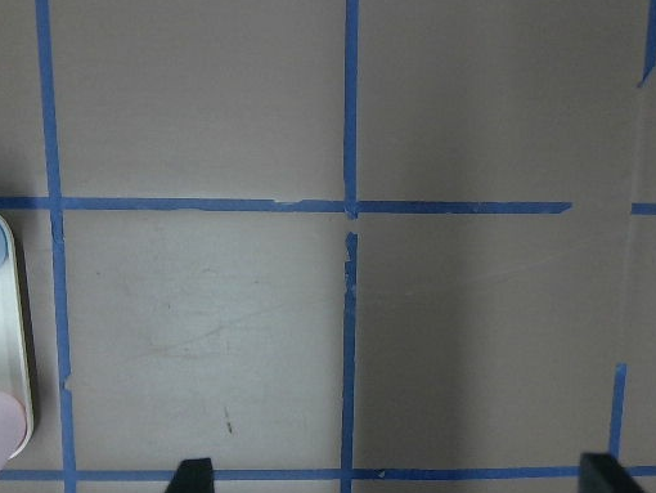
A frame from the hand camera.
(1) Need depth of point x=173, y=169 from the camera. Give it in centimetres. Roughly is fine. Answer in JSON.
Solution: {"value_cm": 49}
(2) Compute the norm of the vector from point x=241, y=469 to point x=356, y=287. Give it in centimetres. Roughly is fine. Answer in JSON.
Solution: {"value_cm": 19}
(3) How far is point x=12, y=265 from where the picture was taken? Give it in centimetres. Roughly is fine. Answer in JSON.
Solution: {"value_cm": 49}
